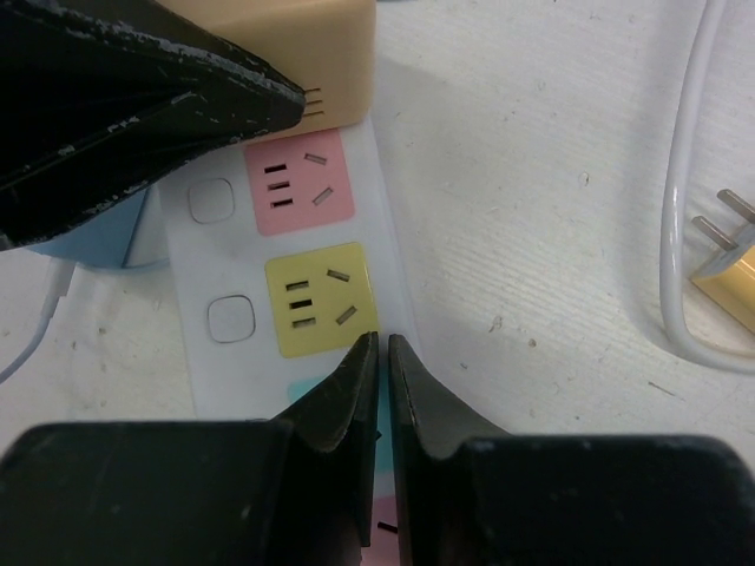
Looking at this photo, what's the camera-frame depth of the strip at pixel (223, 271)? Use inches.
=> About 6.2 inches.
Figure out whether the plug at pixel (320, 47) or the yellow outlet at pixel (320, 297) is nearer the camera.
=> The plug.
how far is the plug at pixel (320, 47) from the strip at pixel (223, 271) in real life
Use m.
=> About 0.079 metres.
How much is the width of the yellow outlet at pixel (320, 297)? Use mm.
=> About 33 millimetres.
